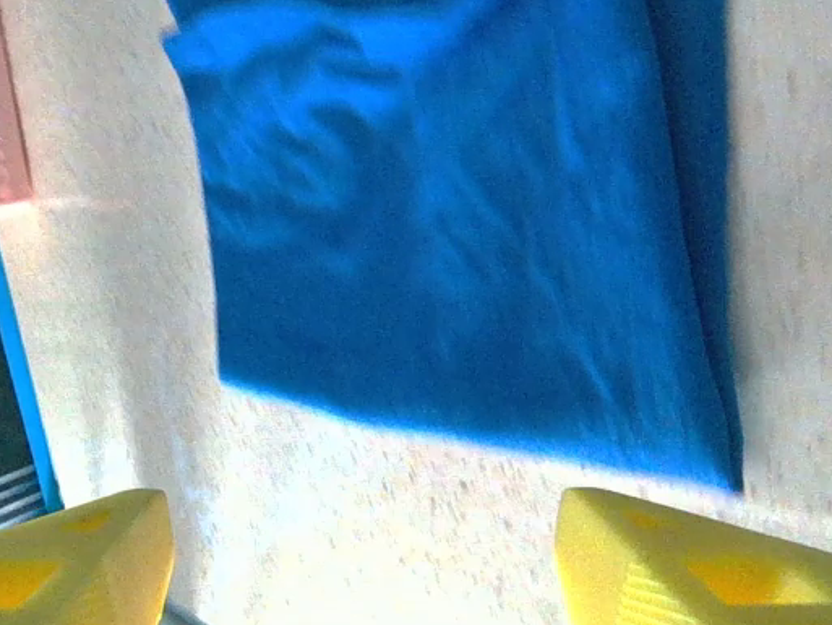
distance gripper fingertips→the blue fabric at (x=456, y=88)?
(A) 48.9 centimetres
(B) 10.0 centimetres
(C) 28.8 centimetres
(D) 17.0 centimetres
D

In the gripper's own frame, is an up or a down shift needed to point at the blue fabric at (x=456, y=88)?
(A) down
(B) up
B

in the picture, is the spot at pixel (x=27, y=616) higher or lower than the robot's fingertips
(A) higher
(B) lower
B

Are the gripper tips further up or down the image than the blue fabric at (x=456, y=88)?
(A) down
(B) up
A

